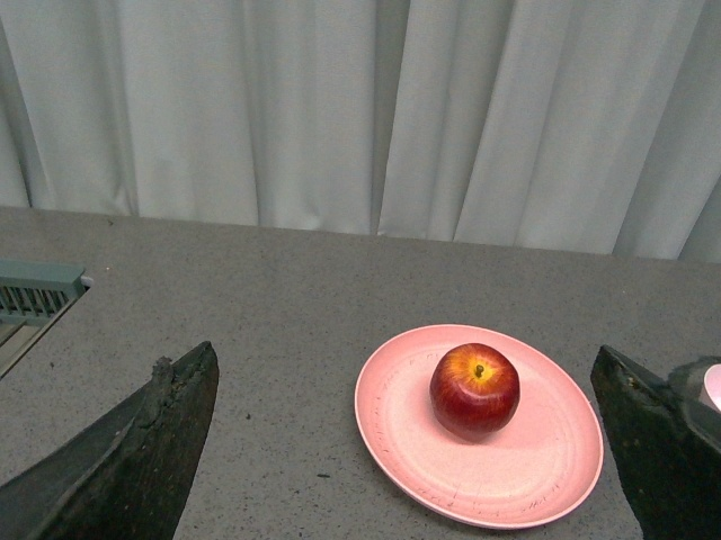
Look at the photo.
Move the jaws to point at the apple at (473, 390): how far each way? The sideways and vertical offset from the gripper's axis to the apple at (473, 390) is 8.7 centimeters right and 20.8 centimeters down.
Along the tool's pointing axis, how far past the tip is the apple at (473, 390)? Along the gripper's pointing direction, the apple at (473, 390) lies ahead of the fingertips by 20.3 centimeters.
